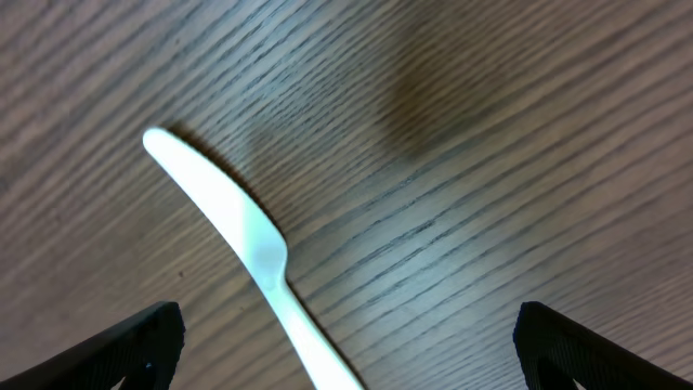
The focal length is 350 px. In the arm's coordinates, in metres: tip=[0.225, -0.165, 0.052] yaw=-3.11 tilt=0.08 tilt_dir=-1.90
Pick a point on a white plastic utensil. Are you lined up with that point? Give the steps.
White plastic utensil: pixel (239, 220)
Going straight down, the gripper lands at: (340, 223)
Gap right in the picture ≈ -0.043 m
Gap up in the picture ≈ 0.002 m
Picture right, in the arm's axes = (cos(yaw), sin(yaw)) = (cos(-3.11), sin(-3.11)) = (-1.000, -0.032)
Picture up, in the arm's axes = (-sin(yaw), cos(yaw)) = (0.032, -1.000)
Move = gap right × picture right + gap up × picture up = -0.043 × (-1.000, -0.032) + 0.002 × (0.032, -1.000) = (0.043, -0.001) m
Goal = tip + move = (0.225, -0.165) + (0.043, -0.001) = (0.268, -0.166) m
Length of the move = √(0.043² + (-0.001)²) = 0.043 m
Lined up (within 0.02 m)? 0.043 ≥ 0.02, so no
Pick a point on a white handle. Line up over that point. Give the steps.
White handle: pixel (328, 369)
Going straight down, the gripper lands at: (340, 223)
Gap right in the picture ≈ -0.006 m
Gap up in the picture ≈ -0.081 m
Picture right, in the arm's axes = (cos(yaw), sin(yaw)) = (cos(-3.11), sin(-3.11)) = (-1.000, -0.032)
Picture up, in the arm's axes = (-sin(yaw), cos(yaw)) = (0.032, -1.000)
Move = gap right × picture right + gap up × picture up = -0.006 × (-1.000, -0.032) + (-0.081) × (0.032, -1.000) = (0.003, 0.081) m
Goal = tip + move = (0.225, -0.165) + (0.003, 0.081) = (0.228, -0.084) m
Length of the move = √(0.003² + 0.081²) = 0.081 m
Lined up before the move (within 0.02 m)? 0.081 ≥ 0.02, so no
